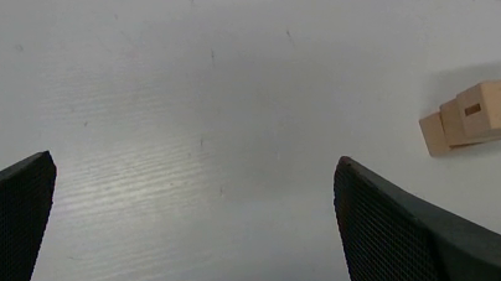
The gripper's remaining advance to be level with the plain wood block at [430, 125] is 13.8 centimeters.
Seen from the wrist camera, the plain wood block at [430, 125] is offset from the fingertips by 16.9 centimeters right.
